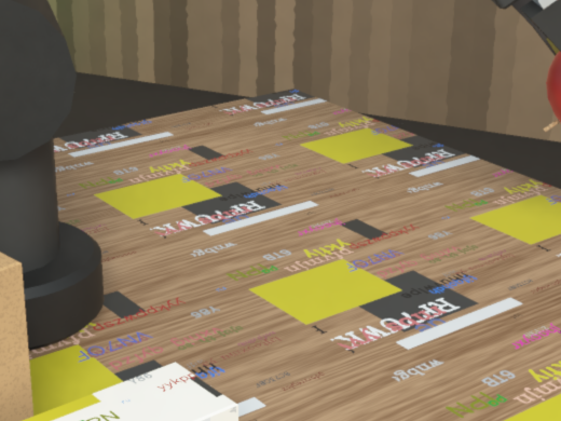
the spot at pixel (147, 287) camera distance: 25.7 inches
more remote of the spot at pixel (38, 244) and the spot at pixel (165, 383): the spot at pixel (38, 244)
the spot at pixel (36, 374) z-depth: 22.2 inches
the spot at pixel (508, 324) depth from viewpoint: 24.4 inches
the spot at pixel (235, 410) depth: 18.7 inches
